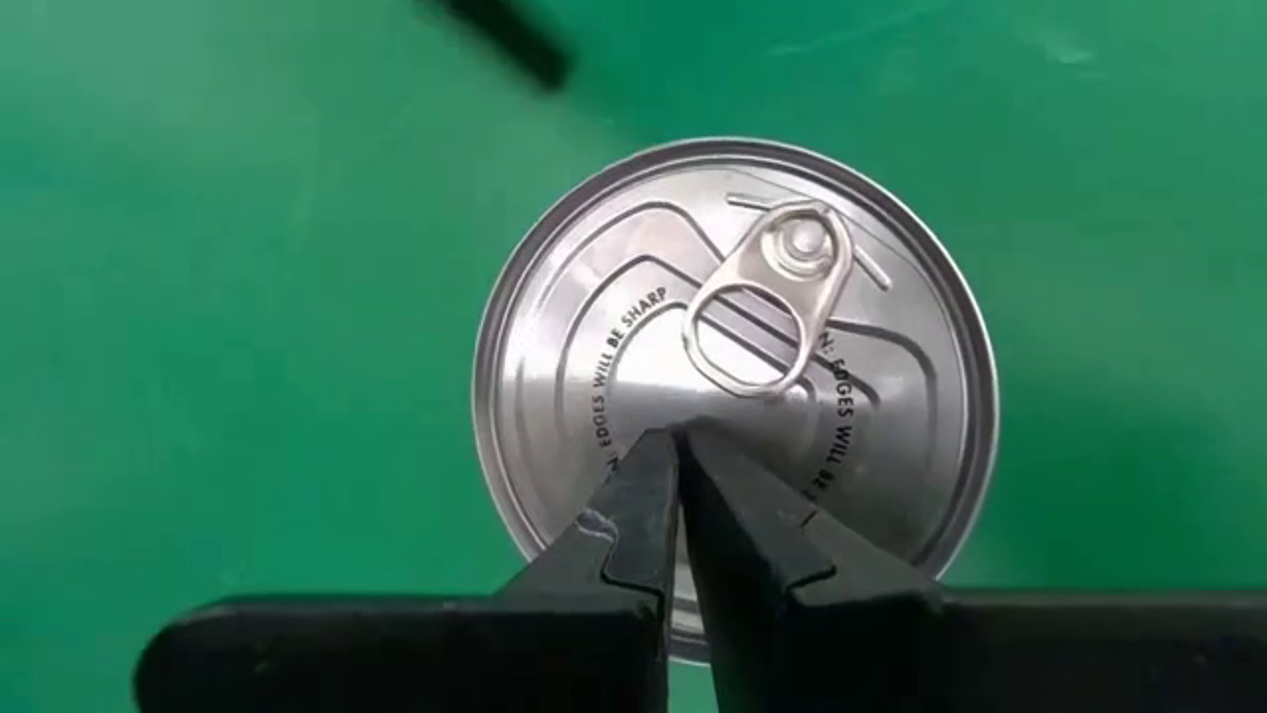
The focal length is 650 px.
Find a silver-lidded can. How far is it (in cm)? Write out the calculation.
Position in the image: (737, 218)
Edges: (479, 342), (991, 362)
Apparent size = √((991 - 479)² + (362 - 342)²) = 512 px
Physical size ≈ 8.8 cm
Depth = focal length · physical size / apparent size = 650 · 8.8 / 512 = 11.2 cm
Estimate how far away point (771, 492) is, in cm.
8.0
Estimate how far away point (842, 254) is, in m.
0.101
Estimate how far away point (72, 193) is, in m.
0.170
